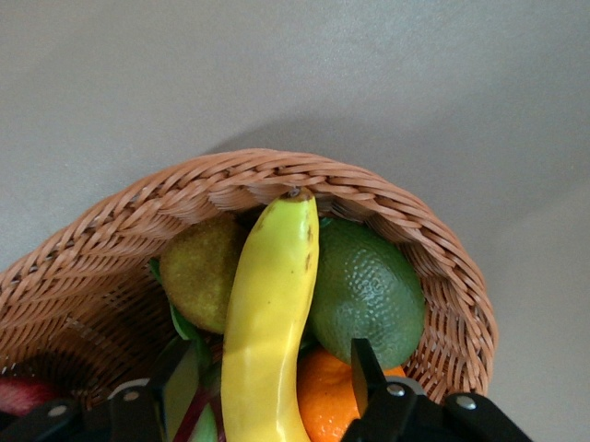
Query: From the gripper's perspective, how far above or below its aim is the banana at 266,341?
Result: 0.3 in up
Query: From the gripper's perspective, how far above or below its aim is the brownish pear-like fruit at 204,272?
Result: 1.2 in up
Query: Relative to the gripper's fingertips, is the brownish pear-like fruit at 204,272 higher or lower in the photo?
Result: higher
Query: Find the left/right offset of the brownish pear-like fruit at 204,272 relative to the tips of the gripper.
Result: 1.5 in to the left
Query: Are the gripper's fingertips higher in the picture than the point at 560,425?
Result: yes
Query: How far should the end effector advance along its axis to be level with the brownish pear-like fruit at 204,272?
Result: around 1.0 in
